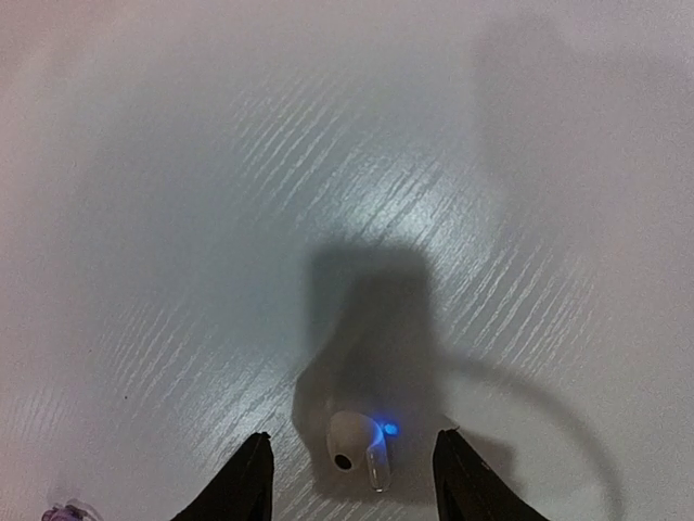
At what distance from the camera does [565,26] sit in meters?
0.102

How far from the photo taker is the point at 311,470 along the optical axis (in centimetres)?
10.8

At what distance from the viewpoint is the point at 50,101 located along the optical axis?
0.406 ft

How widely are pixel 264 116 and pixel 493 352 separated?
0.103 metres

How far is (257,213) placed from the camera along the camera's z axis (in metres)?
0.111

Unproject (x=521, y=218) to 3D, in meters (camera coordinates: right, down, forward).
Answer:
(0.052, -0.012, 0.103)

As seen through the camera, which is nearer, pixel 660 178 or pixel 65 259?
pixel 660 178

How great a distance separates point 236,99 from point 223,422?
4.27 inches

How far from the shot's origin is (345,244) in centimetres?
10.8

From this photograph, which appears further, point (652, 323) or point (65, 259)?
point (65, 259)

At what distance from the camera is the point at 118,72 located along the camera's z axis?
0.391 feet

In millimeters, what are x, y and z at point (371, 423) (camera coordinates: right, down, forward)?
(7, 50, 105)

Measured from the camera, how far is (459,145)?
0.106 meters

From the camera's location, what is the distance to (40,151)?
4.85 inches

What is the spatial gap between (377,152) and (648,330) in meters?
0.111

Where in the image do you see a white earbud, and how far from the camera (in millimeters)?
[351, 443], 104 millimeters

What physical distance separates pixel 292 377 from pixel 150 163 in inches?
3.48
